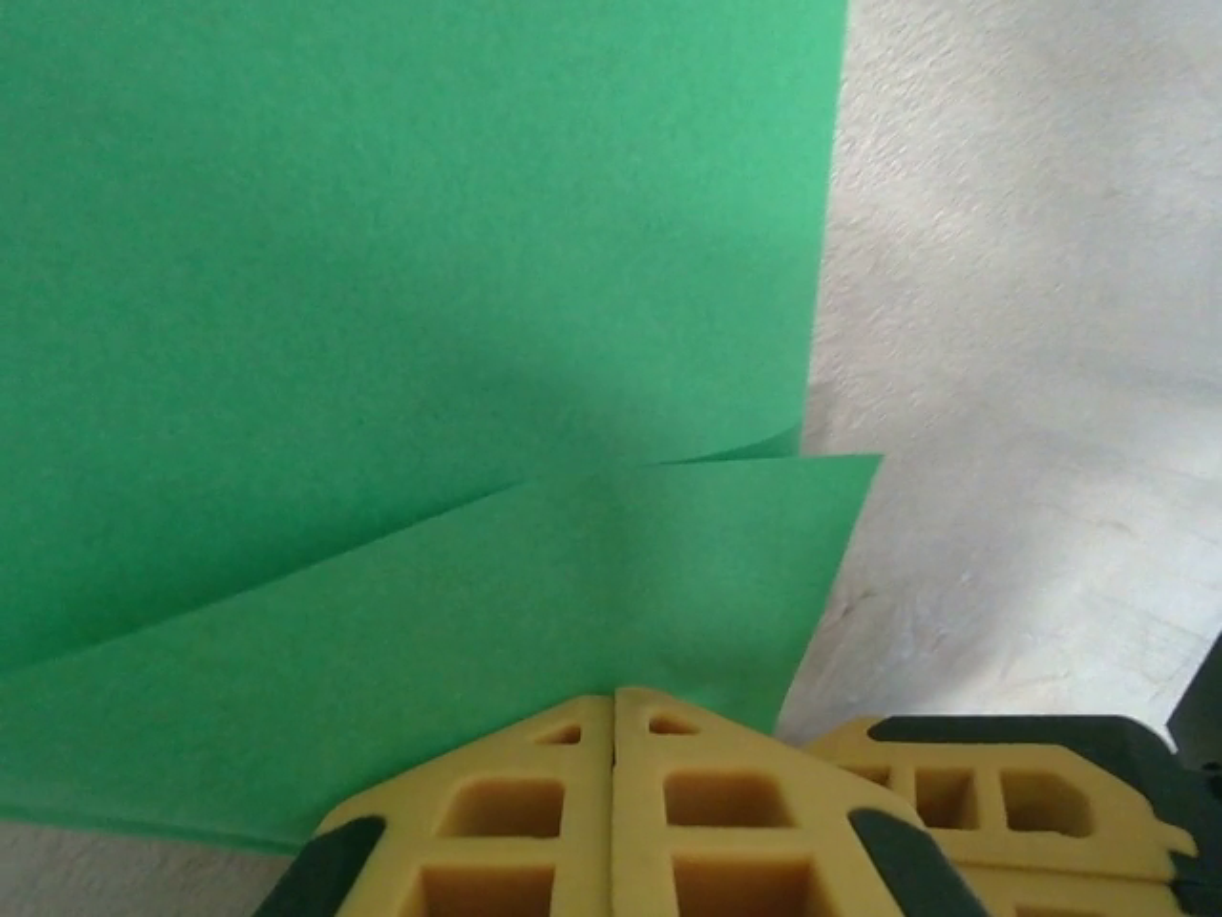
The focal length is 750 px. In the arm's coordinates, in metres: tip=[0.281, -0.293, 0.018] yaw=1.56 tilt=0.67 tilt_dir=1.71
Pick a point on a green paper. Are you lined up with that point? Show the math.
Green paper: pixel (222, 725)
Going straight down, the gripper lands at: (605, 721)
Offset right in the picture ≈ -0.042 m
Offset up in the picture ≈ 0.022 m
Picture right, in the arm's axes = (cos(yaw), sin(yaw)) = (cos(1.56), sin(1.56)) = (0.011, 1.000)
Picture up, in the arm's axes = (-sin(yaw), cos(yaw)) = (-1.000, 0.011)
Move = offset right × picture right + offset up × picture up = -0.042 × (0.011, 1.000) + 0.022 × (-1.000, 0.011) = (-0.022, -0.042) m
Target = tip + move = (0.281, -0.293) + (-0.022, -0.042) = (0.259, -0.335) m
Length of the move = √((-0.022)² + (-0.042)²) = 0.047 m
Lined up (within 0.02 m)? 0.047 ≥ 0.02, so no
